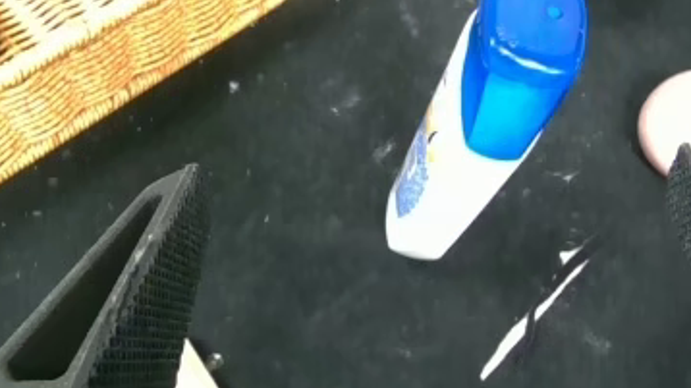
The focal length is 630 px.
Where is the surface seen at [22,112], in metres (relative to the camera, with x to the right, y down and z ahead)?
(-0.142, -0.036, 0.284)

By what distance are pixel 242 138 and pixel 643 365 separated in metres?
0.241

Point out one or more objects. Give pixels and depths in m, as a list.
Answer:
- blue-capped bottle [487, 105]: 0.185 m

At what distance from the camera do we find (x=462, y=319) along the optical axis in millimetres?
310

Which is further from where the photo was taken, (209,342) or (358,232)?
(358,232)

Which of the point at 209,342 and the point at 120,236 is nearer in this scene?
the point at 120,236

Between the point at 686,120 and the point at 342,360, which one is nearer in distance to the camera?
the point at 342,360

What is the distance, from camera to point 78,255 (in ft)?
0.987

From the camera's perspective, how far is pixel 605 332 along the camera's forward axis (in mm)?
316

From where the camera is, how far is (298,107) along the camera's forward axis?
1.131 feet

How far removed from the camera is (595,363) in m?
0.309

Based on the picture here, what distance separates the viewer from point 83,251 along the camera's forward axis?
0.302m

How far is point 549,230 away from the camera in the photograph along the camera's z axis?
33.4cm

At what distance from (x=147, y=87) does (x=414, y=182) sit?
0.532 ft

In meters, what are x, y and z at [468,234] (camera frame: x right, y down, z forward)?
(0.065, 0.021, 0.328)

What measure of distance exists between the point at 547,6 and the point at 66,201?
0.789 feet

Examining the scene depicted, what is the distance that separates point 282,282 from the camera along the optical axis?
0.307m

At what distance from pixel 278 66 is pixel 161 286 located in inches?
10.63
